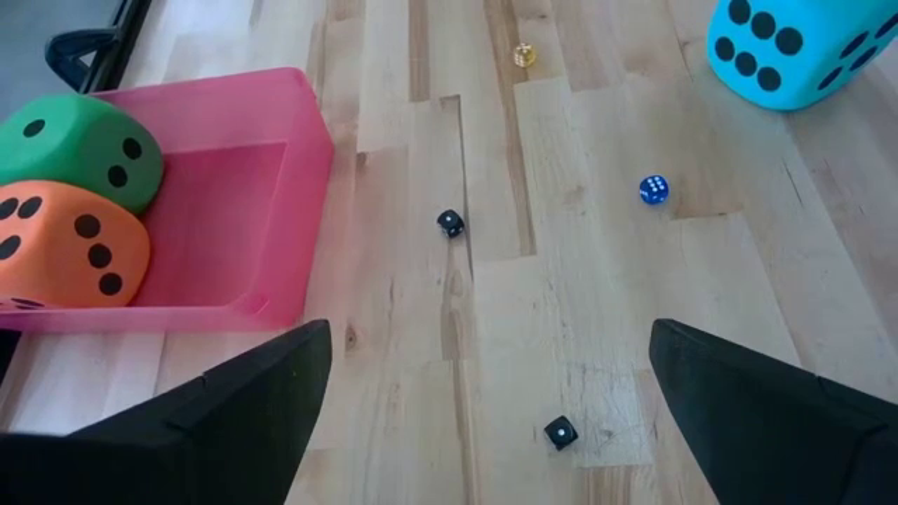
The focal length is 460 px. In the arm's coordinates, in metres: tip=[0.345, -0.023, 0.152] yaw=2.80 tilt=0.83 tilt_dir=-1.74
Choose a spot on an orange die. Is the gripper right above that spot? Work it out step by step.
Orange die: at (73, 239)
Spot straight below the gripper: (528, 422)
Gap right in the image ~ -0.286 m
Gap up in the image ~ 0.113 m
Image right, in the arm's axes = (cos(yaw), sin(yaw)) = (cos(2.80), sin(2.80)) = (-0.942, 0.335)
Image up, in the arm's axes = (-sin(yaw), cos(yaw)) = (-0.335, -0.942)
Move = gap right * image right + gap up * image up = -0.286 * (-0.942, 0.335) + 0.113 * (-0.335, -0.942) = (0.232, -0.202) m
Goal = tip + move = (0.345, -0.023) + (0.232, -0.202) = (0.577, -0.225) m
Distance to move = sqrt(0.232**2 + (-0.202)**2) = 0.308 m
Lined up (within 0.02 m)? 0.308 >= 0.02, so no
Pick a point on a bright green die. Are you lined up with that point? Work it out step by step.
Bright green die: at (73, 142)
Spot straight below the gripper: (528, 422)
Gap right in the image ~ -0.304 m
Gap up in the image ~ 0.186 m
Image right, in the arm's axes = (cos(yaw), sin(yaw)) = (cos(2.80), sin(2.80)) = (-0.942, 0.335)
Image up, in the arm's axes = (-sin(yaw), cos(yaw)) = (-0.335, -0.942)
Move = gap right * image right + gap up * image up = -0.304 * (-0.942, 0.335) + 0.186 * (-0.335, -0.942) = (0.224, -0.277) m
Goal = tip + move = (0.345, -0.023) + (0.224, -0.277) = (0.569, -0.300) m
Distance to move = sqrt(0.224**2 + (-0.277)**2) = 0.356 m
Lined up (within 0.02 m)? 0.356 >= 0.02, so no
